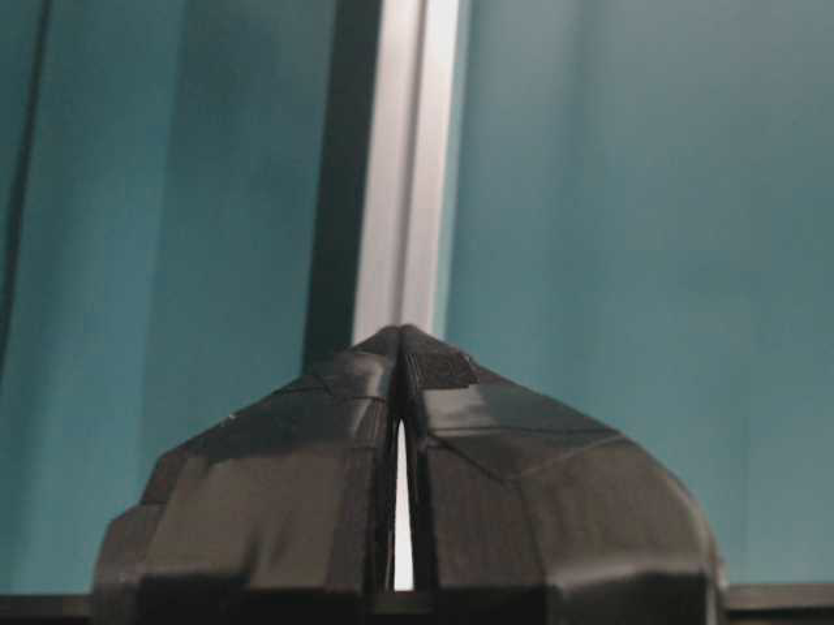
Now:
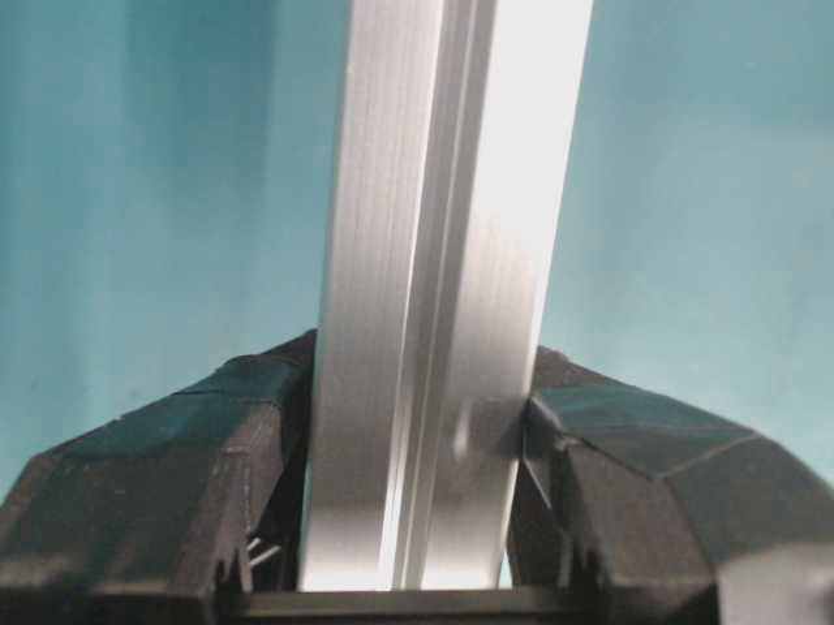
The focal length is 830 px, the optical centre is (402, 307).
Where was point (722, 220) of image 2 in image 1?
[653, 335]
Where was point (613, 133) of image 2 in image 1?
[546, 265]
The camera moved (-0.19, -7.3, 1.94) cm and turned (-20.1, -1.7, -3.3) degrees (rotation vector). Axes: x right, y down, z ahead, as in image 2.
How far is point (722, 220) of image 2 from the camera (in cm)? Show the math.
Same point in image 1: (653, 335)
Lens distortion: small
Without the rotation = (653, 335) rotated by (20.1, 1.7, 3.3) degrees = (700, 50)
Shift in y = 50 - 220 = -170 px
Pixels from centre = 50 - 307 = -257 px
Depth = (focal length · move down - pixels from centre · move ahead) / shift = (830 · (-7.3) - (-257) · 1.94) / (-170) = (-6059 - (-498.58)) / (-170) = -5560.42 / (-170) = 32.7 cm
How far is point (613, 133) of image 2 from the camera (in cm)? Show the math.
Same point in image 1: (546, 265)
Lens distortion: small
Without the rotation = (546, 265) rotated by (20.1, 1.7, 3.3) degrees = (596, -36)
Shift in y = -36 - 133 = -169 px
Pixels from centre = -36 - 307 = -343 px
Depth = (focal length · move down - pixels from centre · move ahead) / shift = (830 · (-7.3) - (-343) · 1.94) / (-169) = (-6059 - (-665.42)) / (-169) = -5393.58 / (-169) = 31.9 cm
